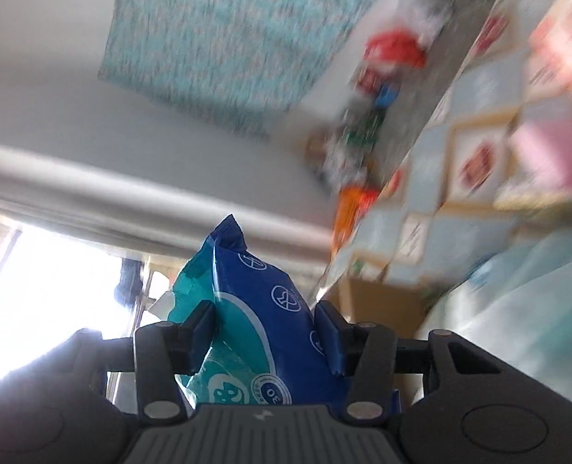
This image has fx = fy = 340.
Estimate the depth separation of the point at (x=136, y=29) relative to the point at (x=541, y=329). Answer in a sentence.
How much farther the point at (x=136, y=29) is than the point at (x=541, y=329) from the camera: 1.33 meters.
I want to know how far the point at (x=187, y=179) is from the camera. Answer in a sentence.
In camera coordinates, the point at (x=187, y=179) has a depth of 1.67 meters.
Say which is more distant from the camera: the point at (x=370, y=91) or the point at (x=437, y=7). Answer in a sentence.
Of the point at (x=370, y=91) and the point at (x=437, y=7), the one sitting further away is the point at (x=370, y=91).
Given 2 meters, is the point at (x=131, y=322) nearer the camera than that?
no
